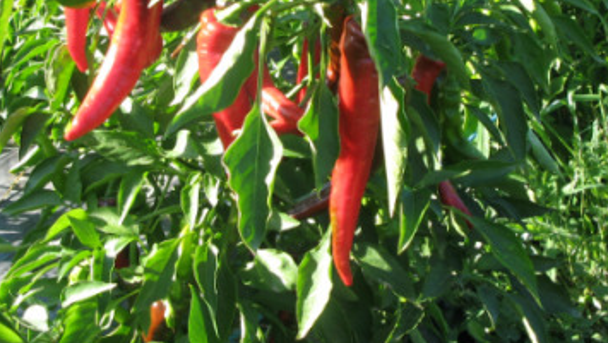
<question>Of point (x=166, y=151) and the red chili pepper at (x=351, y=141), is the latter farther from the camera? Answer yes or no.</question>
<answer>No.</answer>
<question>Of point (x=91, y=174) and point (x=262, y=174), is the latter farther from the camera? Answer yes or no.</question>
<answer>No.</answer>
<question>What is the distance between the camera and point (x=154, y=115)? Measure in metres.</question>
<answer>About 1.06m.</answer>
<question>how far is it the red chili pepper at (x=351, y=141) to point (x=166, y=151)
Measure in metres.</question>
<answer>About 0.20m.</answer>
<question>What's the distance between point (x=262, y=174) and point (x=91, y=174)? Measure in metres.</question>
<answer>About 0.27m.</answer>
